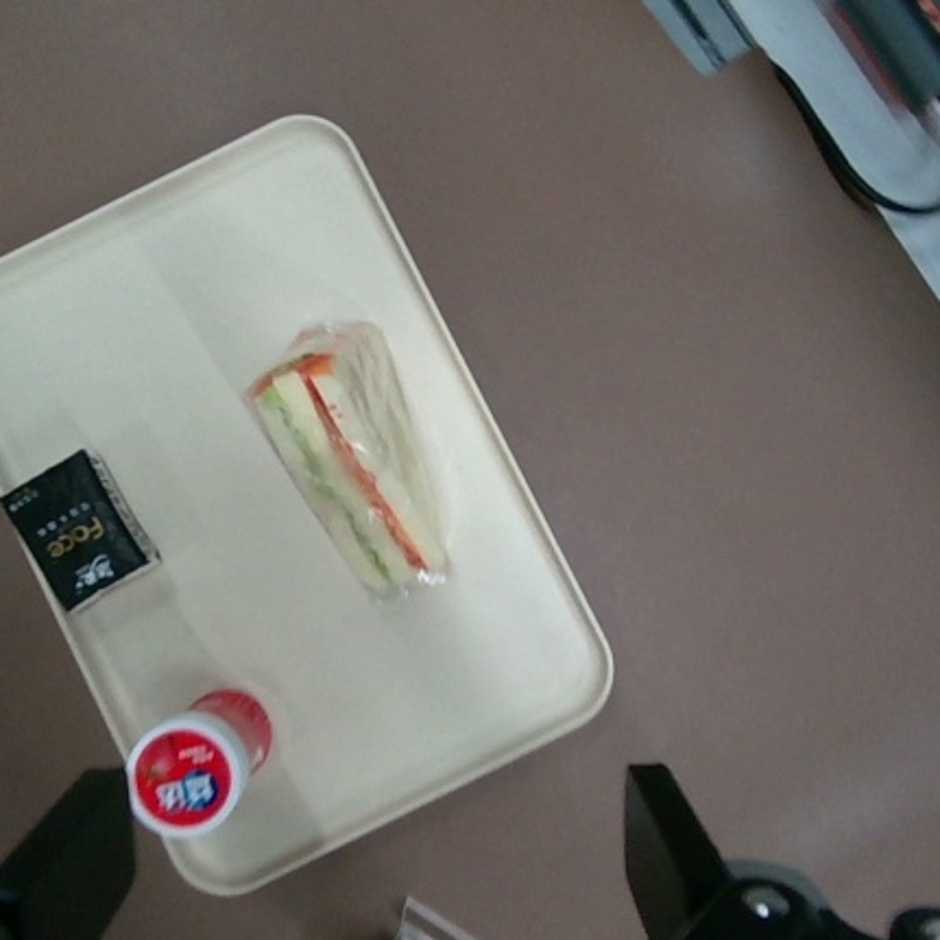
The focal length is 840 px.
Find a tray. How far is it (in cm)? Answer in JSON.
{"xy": [136, 323], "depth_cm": 47.9}
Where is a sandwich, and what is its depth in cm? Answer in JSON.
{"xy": [352, 470], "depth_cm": 39.2}
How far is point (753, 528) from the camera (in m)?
0.475
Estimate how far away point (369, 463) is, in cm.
39.6
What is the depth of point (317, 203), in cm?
48.3
